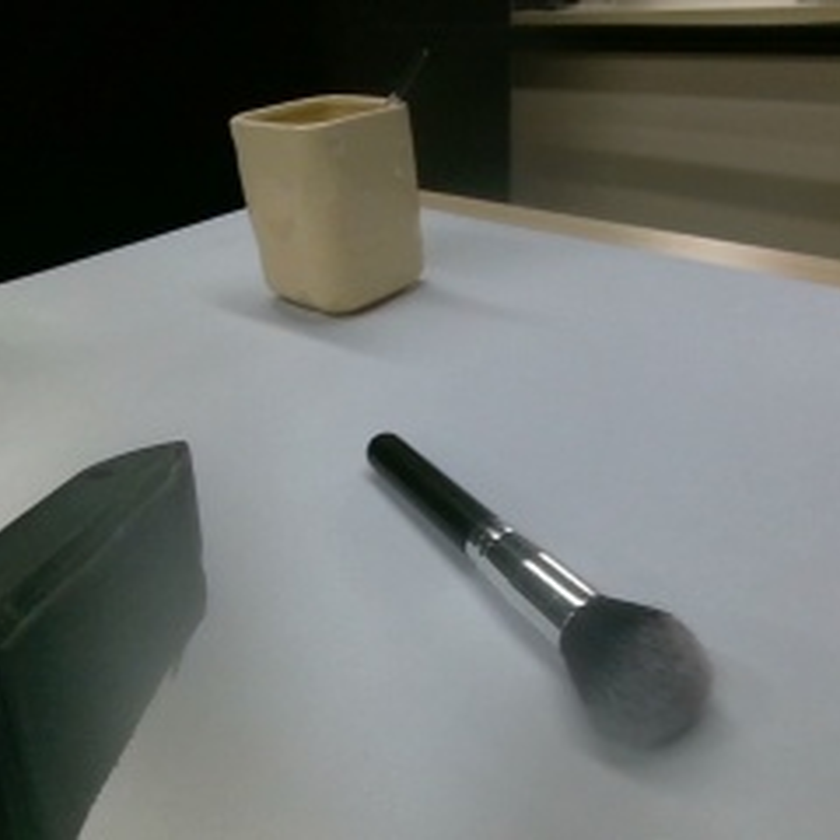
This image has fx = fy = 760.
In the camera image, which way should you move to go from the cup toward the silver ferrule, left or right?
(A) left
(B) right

(B)

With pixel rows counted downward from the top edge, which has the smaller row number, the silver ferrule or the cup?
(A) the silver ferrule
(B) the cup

(B)

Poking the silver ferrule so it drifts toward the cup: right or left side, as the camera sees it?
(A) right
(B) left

(A)

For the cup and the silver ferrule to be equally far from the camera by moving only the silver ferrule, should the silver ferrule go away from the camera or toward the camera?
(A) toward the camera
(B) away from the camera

(B)

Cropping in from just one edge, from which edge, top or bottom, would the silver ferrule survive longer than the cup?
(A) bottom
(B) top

(B)

